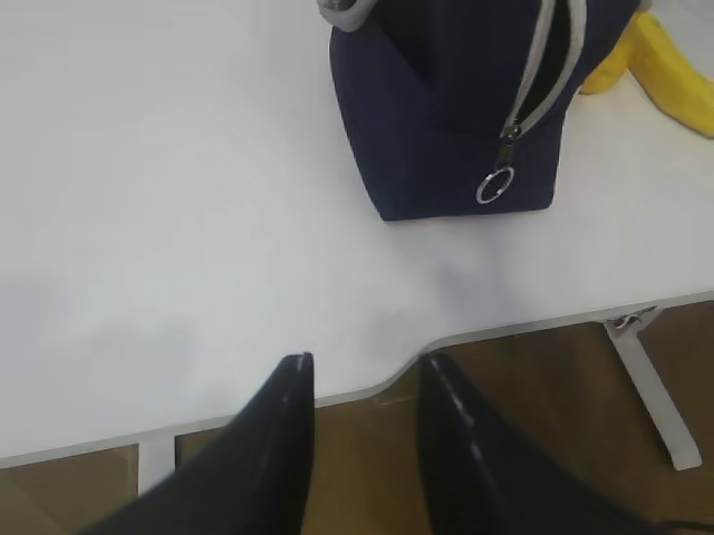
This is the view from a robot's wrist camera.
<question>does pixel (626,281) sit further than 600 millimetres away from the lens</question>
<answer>No.</answer>
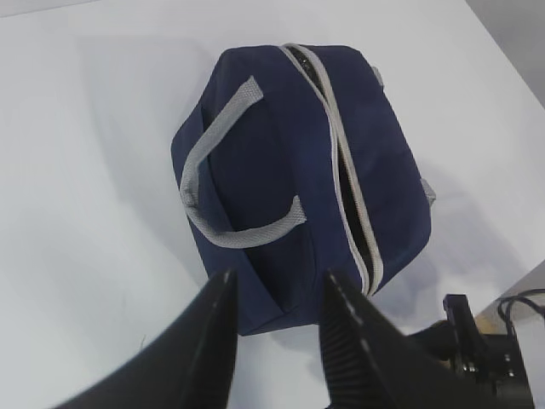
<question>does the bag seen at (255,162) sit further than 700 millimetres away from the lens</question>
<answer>No.</answer>
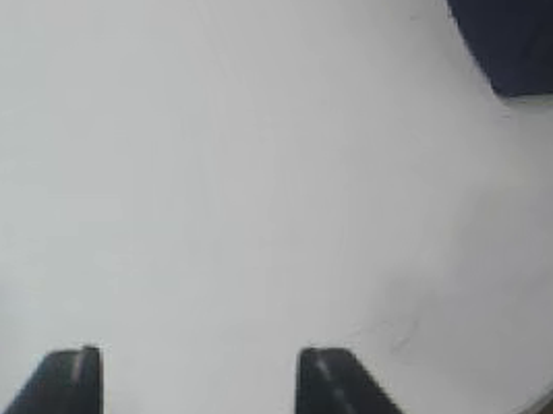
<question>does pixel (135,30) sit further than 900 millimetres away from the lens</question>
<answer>No.</answer>
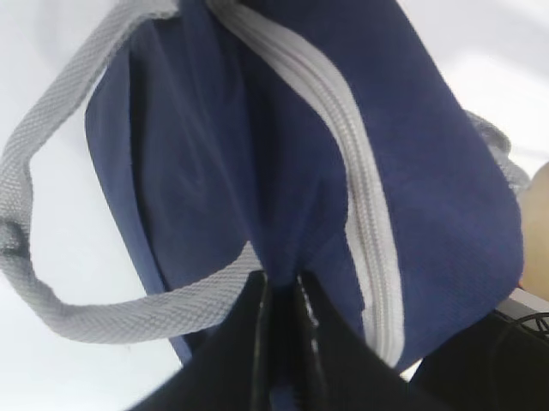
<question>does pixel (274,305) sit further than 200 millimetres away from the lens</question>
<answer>No.</answer>
